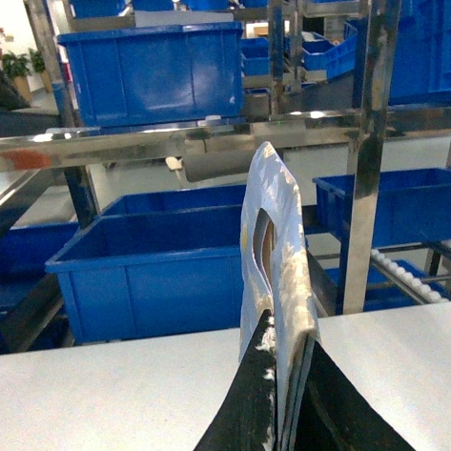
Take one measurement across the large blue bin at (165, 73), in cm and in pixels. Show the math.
Real size ≈ 31.1 cm
Edges: (75, 81), (240, 68)
Apparent size = sqrt((240 - 75)^2 + (81 - 68)^2) = 166 px
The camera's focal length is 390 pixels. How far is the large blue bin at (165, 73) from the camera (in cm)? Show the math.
Depth = focal length * real size / apparent size = 390 * 31.1 / 166 = 73.1 cm
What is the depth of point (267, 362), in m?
0.074
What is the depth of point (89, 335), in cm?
71.2
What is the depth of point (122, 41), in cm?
70.4
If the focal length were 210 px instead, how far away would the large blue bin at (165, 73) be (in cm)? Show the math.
Depth = focal length * real size / apparent size = 210 * 31.1 / 166 = 39.3 cm
